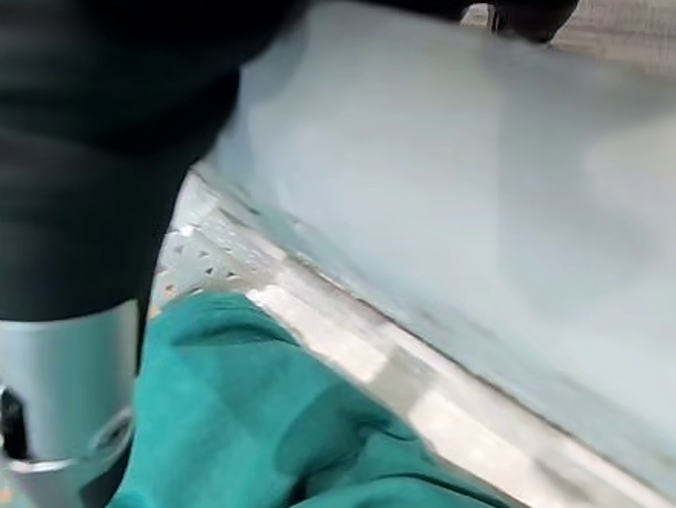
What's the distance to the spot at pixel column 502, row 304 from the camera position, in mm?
89 millimeters
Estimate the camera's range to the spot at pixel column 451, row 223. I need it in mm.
87 millimeters
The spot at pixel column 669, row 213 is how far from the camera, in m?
0.060 meters
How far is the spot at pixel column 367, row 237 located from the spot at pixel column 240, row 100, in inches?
1.3 inches
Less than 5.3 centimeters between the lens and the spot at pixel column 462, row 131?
no
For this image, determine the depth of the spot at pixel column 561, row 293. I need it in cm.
8.7 centimeters
